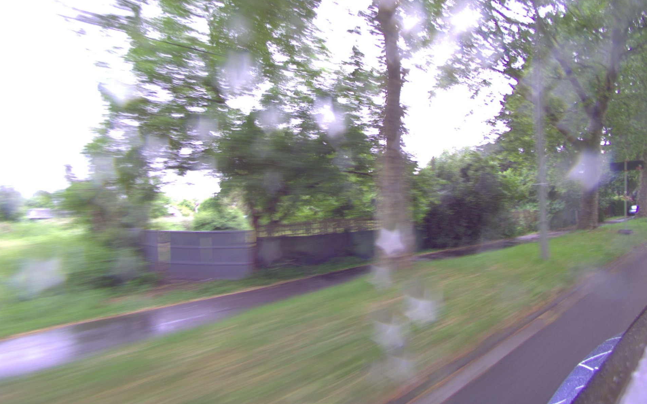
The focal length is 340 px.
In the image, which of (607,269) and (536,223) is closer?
(607,269)

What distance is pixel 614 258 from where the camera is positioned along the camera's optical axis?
8.08 m

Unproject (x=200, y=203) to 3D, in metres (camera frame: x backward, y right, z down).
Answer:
(-63.44, -23.26, 0.26)

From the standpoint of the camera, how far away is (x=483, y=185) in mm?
18000

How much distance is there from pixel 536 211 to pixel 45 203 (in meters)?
32.5

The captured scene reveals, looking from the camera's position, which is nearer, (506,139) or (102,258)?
(102,258)

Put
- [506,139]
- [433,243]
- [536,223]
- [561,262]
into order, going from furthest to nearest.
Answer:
1. [536,223]
2. [433,243]
3. [506,139]
4. [561,262]

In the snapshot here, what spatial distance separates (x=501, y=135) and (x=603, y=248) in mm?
9457

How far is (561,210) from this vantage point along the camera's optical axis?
29849 millimetres

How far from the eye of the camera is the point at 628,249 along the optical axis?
944cm

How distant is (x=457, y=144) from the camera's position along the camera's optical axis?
42.1 metres

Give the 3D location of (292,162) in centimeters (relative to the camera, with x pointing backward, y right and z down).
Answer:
(-1107, -102, -125)

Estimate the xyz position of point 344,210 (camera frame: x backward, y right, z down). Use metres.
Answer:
(-17.54, 1.10, 0.44)

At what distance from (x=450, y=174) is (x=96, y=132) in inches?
651

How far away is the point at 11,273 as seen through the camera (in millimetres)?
9872

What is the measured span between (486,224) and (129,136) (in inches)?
714

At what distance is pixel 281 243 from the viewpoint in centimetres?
1301

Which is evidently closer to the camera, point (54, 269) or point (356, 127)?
point (54, 269)

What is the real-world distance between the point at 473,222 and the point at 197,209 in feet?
213

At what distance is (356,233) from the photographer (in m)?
15.4

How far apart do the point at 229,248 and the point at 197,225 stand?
20434 millimetres

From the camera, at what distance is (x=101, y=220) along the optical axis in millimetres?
15630

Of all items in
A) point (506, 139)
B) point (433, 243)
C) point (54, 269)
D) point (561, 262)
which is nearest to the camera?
point (561, 262)
